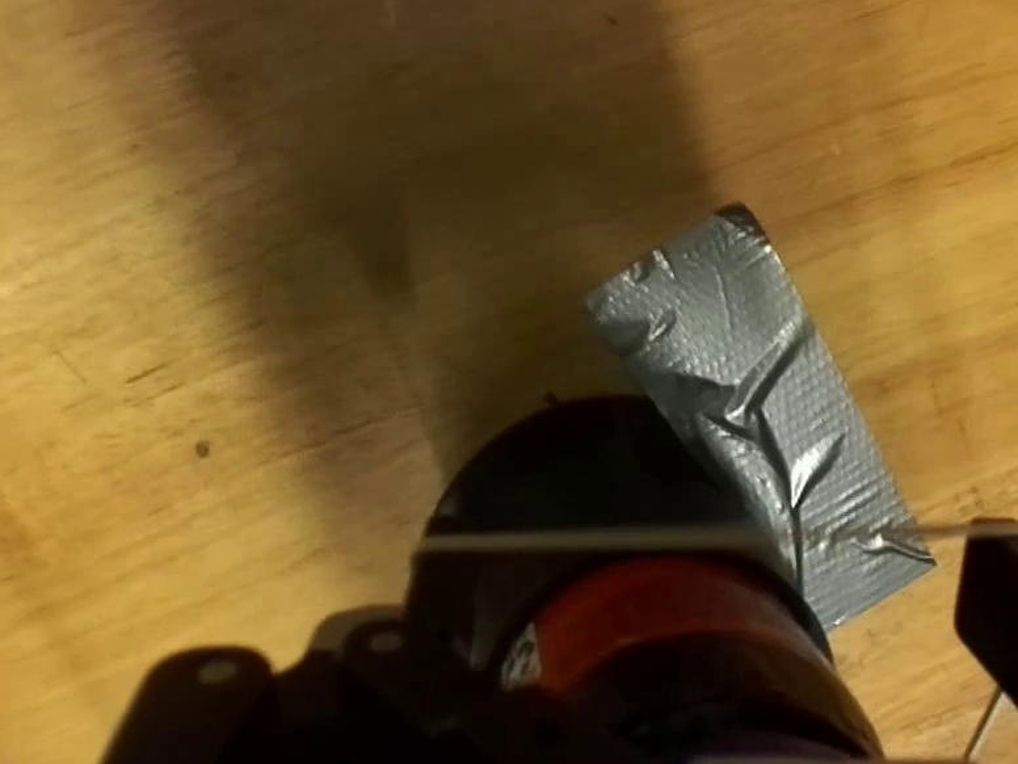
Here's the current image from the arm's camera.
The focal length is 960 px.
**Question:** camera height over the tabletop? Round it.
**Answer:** 10 in

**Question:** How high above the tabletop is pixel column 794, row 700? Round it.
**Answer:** 5 in

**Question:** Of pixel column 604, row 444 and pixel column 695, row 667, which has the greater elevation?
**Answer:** Pixel column 695, row 667

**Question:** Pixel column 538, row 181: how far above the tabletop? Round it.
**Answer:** 0 in

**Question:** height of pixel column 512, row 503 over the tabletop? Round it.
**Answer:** 1 in

